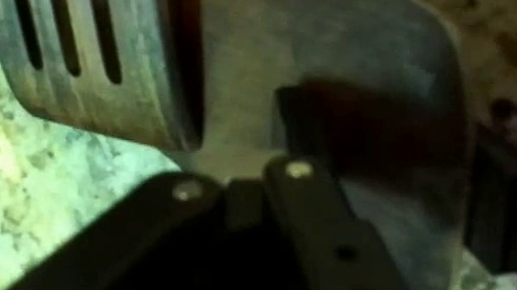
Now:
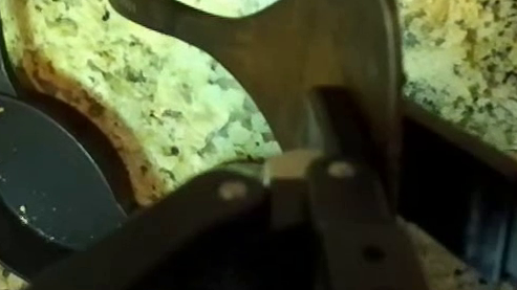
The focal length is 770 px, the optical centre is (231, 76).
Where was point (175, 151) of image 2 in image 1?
out of view
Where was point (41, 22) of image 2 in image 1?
out of view
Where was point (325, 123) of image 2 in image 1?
on the gripper
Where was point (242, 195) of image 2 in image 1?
on the gripper
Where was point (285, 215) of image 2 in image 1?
on the gripper
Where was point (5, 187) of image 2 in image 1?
out of view
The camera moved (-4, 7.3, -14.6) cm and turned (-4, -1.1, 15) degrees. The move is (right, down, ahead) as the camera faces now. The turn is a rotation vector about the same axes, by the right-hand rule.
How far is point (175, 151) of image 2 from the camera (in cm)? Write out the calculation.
Match in image 1: out of view, so can't triangulate
Depth ~ 47.3 cm
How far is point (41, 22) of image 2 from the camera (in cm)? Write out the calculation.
Match in image 1: out of view, so can't triangulate
Depth ~ 47.7 cm
